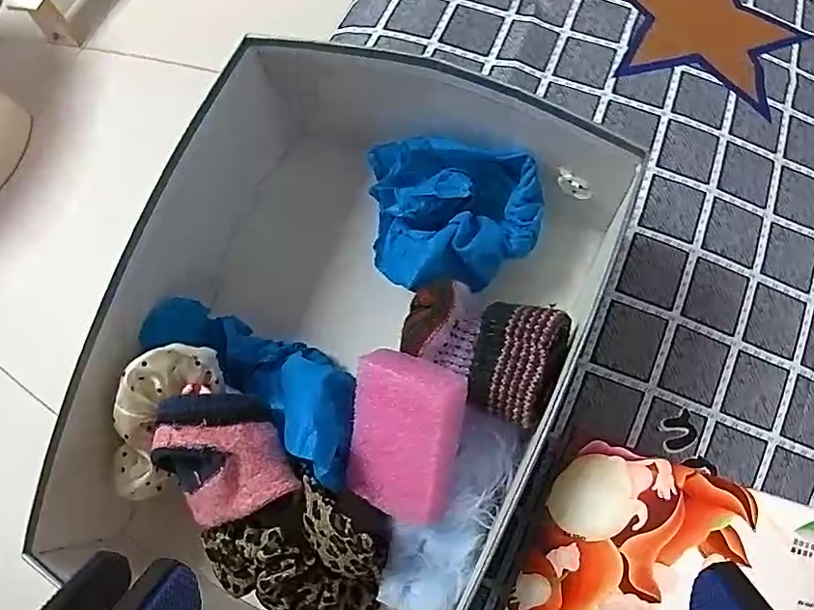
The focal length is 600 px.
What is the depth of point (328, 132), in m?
0.332
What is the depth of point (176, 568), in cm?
10.0
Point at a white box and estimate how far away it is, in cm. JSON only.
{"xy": [256, 223], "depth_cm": 33.5}
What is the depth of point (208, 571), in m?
0.319
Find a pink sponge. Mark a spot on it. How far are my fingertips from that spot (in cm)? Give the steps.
Where the fingertips would meet: pixel (448, 557), depth ~ 12.9 cm
Pink sponge: pixel (407, 428), depth ~ 24.7 cm
Forward = object depth - fingertip depth = 24.7 - 12.9 = 11.8 cm
Right of the fingertips ~ -1.6 cm
Down from the fingertips ~ -2.2 cm
Distance = sqrt(forward**2 + right**2 + down**2) = sqrt(11.8**2 + (-1.6)**2 + (-2.2)**2) = 12.1 cm
